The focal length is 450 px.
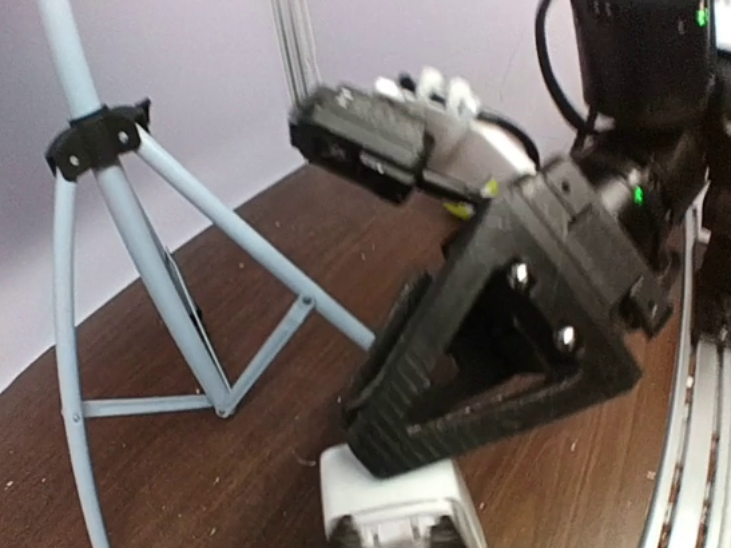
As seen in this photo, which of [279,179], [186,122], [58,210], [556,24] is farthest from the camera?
[279,179]

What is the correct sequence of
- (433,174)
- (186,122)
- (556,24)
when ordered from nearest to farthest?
(433,174), (556,24), (186,122)

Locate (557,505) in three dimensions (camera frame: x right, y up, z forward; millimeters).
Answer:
(138, -166, 273)

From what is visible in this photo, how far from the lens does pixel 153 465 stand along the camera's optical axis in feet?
1.168

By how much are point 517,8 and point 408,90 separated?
0.568 m

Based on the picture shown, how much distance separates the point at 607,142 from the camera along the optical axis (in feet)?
0.535

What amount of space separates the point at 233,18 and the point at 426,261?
1.877 feet

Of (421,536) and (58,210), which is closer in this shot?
(421,536)

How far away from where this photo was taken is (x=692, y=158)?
0.156 m

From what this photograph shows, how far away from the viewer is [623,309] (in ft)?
0.382

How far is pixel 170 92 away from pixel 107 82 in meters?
0.113

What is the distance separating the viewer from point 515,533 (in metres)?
0.264

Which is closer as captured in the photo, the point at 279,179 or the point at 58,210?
the point at 58,210

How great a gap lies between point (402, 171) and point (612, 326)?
3.51 inches

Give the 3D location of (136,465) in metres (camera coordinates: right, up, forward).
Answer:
(-0.216, -0.175, 0.358)

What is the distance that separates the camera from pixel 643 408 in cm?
32.2

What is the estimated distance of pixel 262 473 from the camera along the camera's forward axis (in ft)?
1.109

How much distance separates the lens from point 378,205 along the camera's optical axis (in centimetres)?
69.4

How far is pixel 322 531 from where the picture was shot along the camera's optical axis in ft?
0.951

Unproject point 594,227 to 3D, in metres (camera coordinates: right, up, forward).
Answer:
(0.064, 0.014, 0.115)

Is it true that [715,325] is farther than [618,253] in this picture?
Yes

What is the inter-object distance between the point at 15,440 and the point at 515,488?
21.17 inches

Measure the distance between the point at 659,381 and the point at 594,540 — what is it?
0.170m
